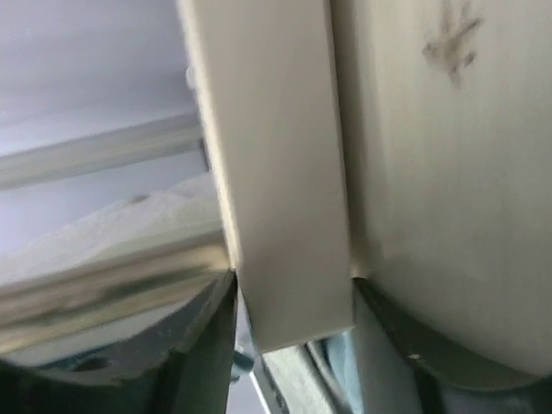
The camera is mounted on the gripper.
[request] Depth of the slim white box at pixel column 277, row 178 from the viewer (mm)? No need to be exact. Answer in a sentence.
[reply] Relative to the camera, the slim white box at pixel column 277, row 178 sits at a depth of 119 millimetres.
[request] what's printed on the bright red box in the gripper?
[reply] The box-like object at the gripper isn't red, it's a plain off-white or beige.
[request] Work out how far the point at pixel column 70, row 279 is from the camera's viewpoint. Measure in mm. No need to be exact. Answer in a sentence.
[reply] The camera is separated from the point at pixel column 70, row 279 by 168 millimetres.
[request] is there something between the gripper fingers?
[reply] Yes, a pale box-like object.
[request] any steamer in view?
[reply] No, none visible.
